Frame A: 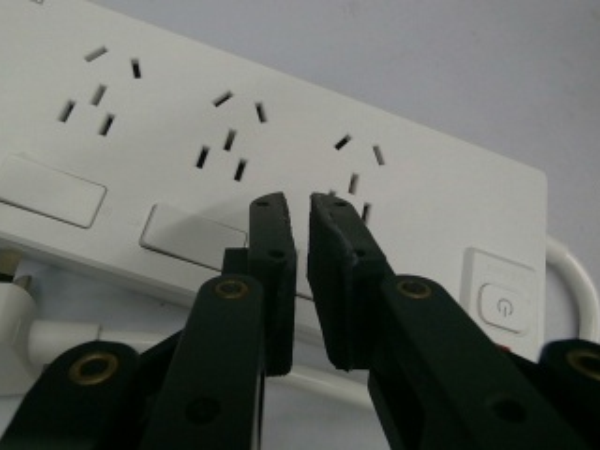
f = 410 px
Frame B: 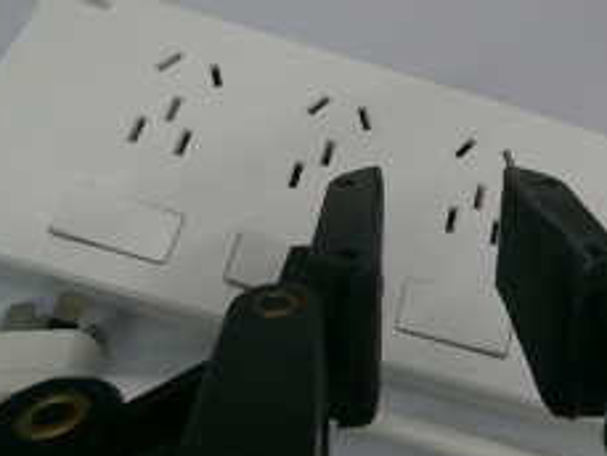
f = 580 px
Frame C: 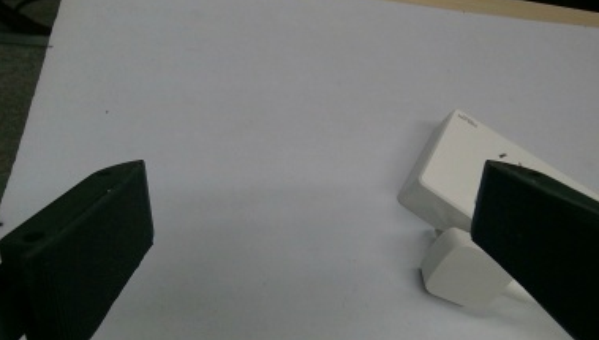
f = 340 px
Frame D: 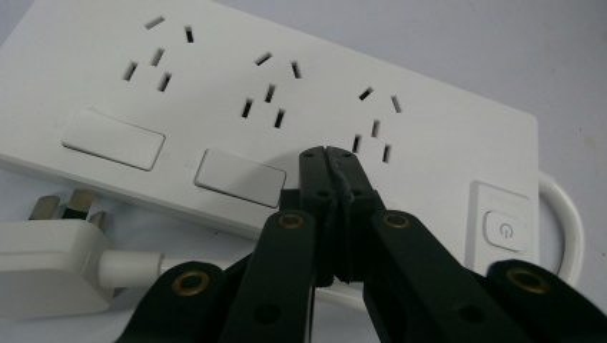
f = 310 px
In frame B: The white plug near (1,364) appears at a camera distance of 130 mm.
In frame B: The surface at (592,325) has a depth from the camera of 74 mm.
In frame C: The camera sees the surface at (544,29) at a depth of 432 mm.
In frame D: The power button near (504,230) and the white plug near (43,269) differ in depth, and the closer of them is the white plug.
